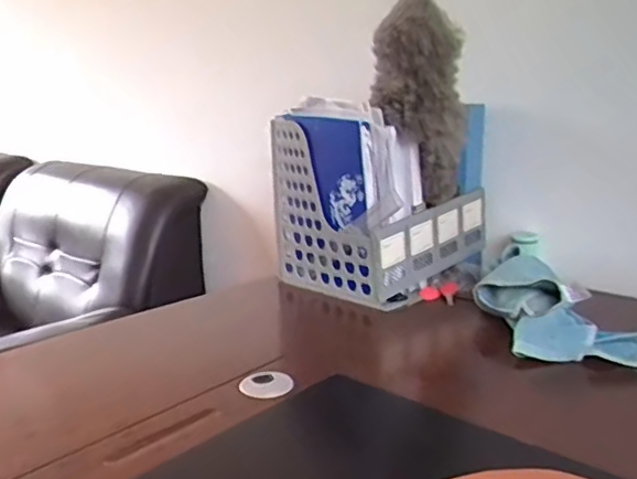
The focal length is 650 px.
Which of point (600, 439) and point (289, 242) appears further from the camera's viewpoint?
point (289, 242)

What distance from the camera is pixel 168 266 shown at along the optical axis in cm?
201.5

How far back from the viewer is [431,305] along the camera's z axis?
1.106 meters

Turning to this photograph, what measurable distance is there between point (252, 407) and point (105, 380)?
54.6 centimetres

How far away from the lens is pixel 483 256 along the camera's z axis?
1310 millimetres

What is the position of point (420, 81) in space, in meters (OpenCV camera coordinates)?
(0.161, -0.249, 1.021)

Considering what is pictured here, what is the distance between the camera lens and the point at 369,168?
1.040 meters

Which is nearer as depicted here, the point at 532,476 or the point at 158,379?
the point at 532,476

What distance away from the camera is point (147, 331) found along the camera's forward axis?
4.055 feet

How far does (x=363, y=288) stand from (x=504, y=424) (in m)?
0.321

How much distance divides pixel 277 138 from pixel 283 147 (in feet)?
0.104

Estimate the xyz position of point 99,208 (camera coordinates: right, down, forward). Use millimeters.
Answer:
(-716, -103, 2119)

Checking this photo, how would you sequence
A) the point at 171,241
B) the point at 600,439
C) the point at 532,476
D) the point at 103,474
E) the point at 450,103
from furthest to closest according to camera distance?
the point at 171,241
the point at 450,103
the point at 600,439
the point at 103,474
the point at 532,476

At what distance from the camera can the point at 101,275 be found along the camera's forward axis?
6.413ft

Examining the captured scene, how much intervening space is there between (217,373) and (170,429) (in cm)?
51.9

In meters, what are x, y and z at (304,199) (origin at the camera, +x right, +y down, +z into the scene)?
(-0.025, -0.073, 1.172)

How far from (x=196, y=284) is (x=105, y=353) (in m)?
0.846

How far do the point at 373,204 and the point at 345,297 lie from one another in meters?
0.194

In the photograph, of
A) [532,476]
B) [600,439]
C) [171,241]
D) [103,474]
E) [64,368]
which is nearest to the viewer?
[532,476]

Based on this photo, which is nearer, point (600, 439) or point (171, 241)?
point (600, 439)

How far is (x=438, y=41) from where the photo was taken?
3.322 ft

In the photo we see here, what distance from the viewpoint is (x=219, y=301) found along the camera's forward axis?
4.058 feet

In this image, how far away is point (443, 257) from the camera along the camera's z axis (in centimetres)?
123.8
